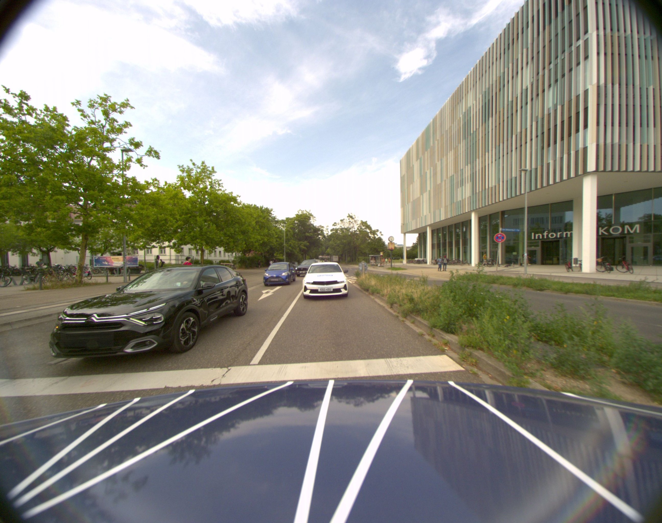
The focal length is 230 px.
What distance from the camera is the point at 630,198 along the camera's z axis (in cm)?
2778

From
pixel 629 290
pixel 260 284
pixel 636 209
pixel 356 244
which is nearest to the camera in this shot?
pixel 629 290

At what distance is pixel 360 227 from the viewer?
2807 inches

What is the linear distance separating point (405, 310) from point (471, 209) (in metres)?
34.0

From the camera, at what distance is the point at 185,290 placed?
4.97m

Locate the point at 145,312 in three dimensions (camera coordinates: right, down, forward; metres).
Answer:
(-2.97, 0.76, 3.70)

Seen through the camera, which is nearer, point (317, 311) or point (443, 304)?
point (443, 304)

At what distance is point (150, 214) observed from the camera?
13.1 m

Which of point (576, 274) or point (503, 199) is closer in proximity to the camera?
point (576, 274)

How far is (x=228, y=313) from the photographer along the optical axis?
5718 mm

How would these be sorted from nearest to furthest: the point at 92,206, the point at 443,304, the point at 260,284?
the point at 443,304 → the point at 92,206 → the point at 260,284

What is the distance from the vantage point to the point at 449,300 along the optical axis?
4.88 meters

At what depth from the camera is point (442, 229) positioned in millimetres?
50532

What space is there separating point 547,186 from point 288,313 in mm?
27853

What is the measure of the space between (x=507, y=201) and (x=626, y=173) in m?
9.49

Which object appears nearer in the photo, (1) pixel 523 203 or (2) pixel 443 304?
(2) pixel 443 304

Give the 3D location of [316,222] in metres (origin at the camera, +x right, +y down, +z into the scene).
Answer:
(-4.37, -11.52, 64.55)

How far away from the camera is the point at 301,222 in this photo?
6483 centimetres

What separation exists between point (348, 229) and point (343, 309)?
227 feet

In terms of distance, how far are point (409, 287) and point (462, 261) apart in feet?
135

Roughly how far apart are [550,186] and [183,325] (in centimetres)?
3082

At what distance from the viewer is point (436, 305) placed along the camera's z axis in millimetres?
5374

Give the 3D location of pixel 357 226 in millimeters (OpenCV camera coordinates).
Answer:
(7635, -11426, 71657)
